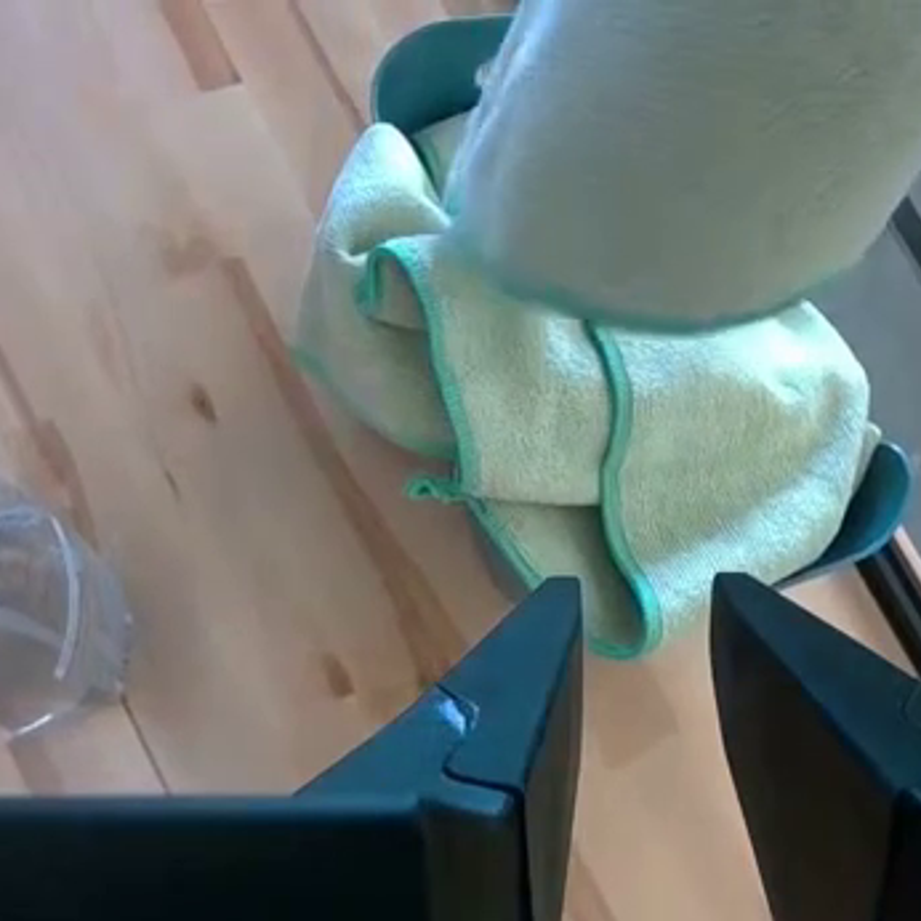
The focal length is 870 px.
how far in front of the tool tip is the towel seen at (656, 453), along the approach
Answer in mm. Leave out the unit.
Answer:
207
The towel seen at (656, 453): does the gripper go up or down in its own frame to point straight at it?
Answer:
down
